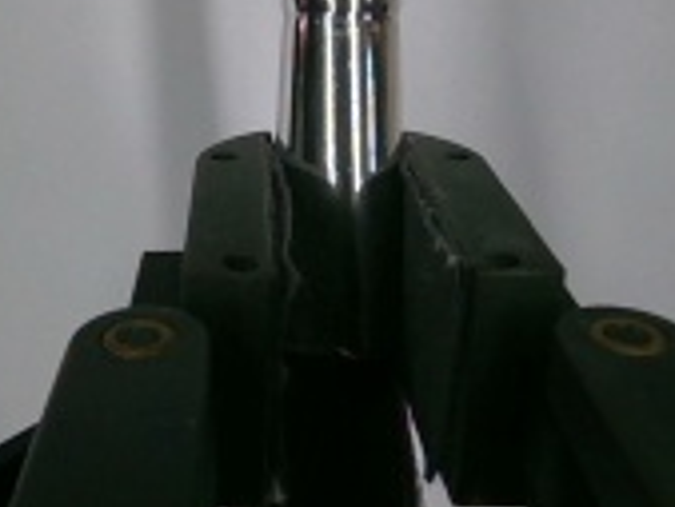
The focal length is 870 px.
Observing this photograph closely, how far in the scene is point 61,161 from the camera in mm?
168

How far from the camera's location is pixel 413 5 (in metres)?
0.172

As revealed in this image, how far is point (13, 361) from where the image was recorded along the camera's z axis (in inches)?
6.53

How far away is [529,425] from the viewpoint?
3.22 inches

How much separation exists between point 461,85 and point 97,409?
12.4 cm

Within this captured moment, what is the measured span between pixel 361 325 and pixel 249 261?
21 mm

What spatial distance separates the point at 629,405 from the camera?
6.7 centimetres

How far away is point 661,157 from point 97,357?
135 mm

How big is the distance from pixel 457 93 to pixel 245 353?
107 millimetres

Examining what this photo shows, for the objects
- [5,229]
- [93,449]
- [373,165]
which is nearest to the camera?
[93,449]

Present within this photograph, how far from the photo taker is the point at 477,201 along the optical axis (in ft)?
0.292

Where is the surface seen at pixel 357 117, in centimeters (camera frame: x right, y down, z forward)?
(0.2, -1.5, 9.3)

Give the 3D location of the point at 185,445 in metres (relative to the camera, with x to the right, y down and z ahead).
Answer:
(-0.011, 0.013, 0.061)

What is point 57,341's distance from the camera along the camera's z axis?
0.167 meters

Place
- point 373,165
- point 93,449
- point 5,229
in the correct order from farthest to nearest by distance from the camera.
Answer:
point 5,229 → point 373,165 → point 93,449

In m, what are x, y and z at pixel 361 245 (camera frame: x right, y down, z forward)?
(0.002, -0.001, 0.095)

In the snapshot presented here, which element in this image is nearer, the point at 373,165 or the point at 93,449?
the point at 93,449

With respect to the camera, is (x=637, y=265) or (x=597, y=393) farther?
(x=637, y=265)

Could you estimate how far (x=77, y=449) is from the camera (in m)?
0.060

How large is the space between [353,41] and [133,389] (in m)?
0.044

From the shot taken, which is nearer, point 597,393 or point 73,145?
point 597,393

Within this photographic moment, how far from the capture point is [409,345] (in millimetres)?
94

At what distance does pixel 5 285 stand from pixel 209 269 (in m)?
0.103
